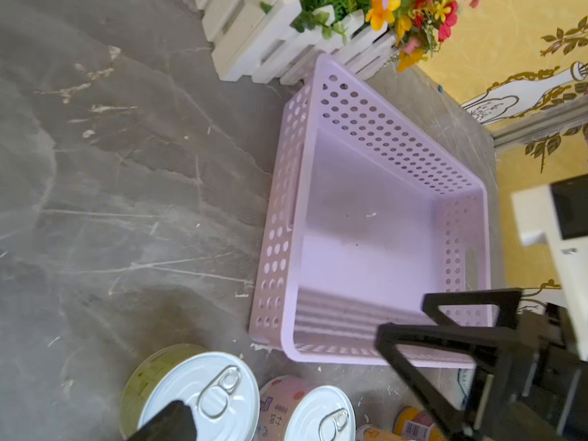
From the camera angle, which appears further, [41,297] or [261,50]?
[261,50]

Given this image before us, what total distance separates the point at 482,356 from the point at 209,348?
213 millimetres

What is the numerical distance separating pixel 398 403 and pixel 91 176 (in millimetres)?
400

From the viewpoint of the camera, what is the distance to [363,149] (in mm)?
423

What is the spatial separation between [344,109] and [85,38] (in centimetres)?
23.1

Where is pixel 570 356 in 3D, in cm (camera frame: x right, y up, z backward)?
(13.2, -6.0, -13.2)

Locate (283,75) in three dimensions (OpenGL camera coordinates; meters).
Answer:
(-0.008, 0.148, -0.367)

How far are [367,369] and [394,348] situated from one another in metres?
0.212

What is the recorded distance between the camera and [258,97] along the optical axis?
13.91 inches

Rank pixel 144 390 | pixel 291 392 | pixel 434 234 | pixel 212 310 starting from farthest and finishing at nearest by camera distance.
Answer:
1. pixel 434 234
2. pixel 212 310
3. pixel 291 392
4. pixel 144 390

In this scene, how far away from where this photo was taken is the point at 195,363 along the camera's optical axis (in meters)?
0.212

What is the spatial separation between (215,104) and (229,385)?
0.232m

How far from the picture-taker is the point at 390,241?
434 mm

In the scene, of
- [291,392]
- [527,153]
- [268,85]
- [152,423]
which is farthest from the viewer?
[527,153]

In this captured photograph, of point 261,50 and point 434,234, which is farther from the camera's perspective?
point 434,234

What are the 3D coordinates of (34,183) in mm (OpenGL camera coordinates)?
(-166, 22, -239)

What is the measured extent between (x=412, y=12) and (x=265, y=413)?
13.87 inches

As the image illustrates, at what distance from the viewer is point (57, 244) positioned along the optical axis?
0.238m

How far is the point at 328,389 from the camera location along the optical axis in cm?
26.3

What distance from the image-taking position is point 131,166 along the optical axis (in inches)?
10.74

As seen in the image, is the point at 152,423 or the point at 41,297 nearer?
the point at 152,423

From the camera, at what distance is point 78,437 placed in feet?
0.733

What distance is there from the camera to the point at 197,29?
1.075 feet
